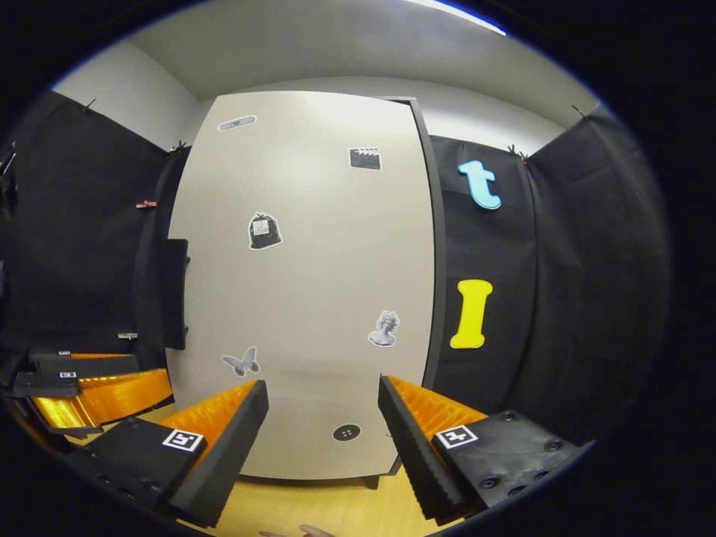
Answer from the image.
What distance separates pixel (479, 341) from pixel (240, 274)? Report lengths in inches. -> It's about 32.4 inches.
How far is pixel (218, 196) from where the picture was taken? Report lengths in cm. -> Approximately 24.6 centimeters.
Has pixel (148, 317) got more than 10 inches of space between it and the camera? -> yes
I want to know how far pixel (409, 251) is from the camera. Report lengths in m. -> Maybe 0.270 meters.
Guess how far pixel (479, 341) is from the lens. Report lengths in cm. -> Roughly 75.6 centimeters.
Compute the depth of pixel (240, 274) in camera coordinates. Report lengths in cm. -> 24.0 centimeters, roughly.
